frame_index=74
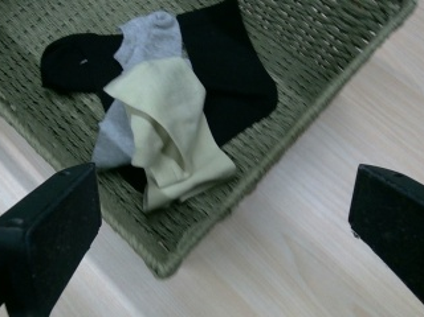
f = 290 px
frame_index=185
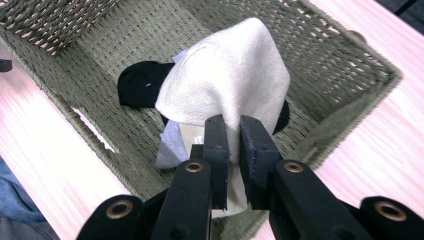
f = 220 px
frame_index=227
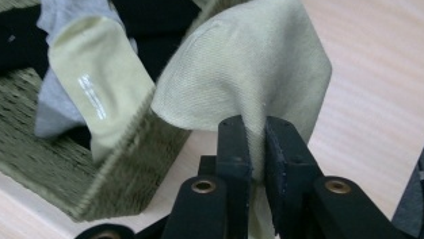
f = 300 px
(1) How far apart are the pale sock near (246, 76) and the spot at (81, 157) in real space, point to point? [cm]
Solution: 24.2 centimetres
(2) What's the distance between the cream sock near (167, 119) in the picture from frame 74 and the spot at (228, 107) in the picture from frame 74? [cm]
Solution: 7.9 centimetres
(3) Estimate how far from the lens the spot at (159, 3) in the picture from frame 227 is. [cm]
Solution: 31.7 centimetres
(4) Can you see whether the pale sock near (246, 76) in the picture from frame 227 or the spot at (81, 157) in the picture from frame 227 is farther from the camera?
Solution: the spot at (81, 157) in the picture from frame 227
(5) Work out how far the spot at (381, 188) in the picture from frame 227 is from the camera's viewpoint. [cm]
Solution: 26.0 centimetres
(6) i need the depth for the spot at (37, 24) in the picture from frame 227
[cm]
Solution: 30.9 centimetres
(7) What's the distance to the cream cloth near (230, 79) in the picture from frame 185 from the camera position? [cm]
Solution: 10.7 centimetres
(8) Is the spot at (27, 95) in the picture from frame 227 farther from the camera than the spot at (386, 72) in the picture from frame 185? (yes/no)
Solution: yes
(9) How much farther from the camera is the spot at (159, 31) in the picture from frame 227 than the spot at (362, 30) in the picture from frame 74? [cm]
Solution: 5.5 centimetres
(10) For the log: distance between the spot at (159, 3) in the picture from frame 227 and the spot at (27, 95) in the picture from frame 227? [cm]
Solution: 16.9 centimetres
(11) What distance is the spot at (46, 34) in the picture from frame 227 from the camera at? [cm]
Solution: 31.4 centimetres
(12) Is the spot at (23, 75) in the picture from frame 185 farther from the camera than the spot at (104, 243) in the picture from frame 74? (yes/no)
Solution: yes
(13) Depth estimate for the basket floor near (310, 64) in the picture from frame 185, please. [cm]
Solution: 28.4 centimetres
